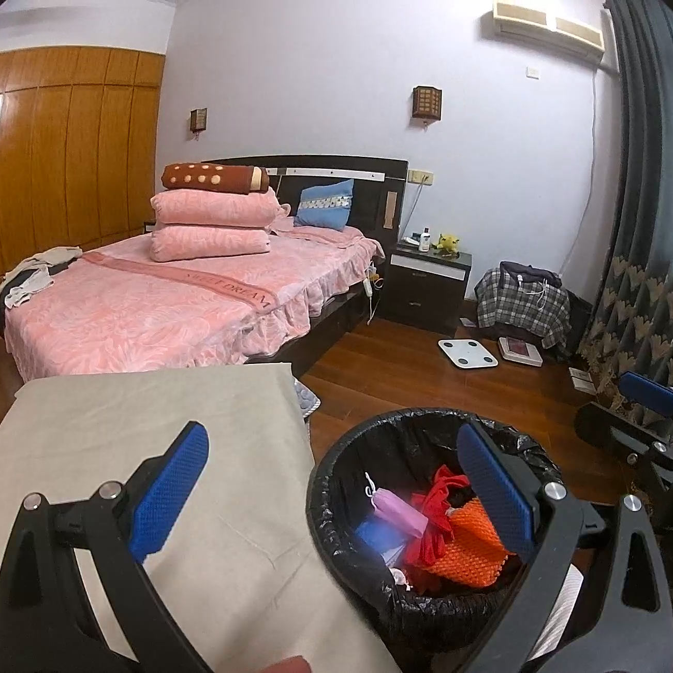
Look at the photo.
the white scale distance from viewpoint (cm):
169.6
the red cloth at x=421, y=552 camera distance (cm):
35.7
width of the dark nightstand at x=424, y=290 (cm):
49.3
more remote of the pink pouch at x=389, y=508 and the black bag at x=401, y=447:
black bag
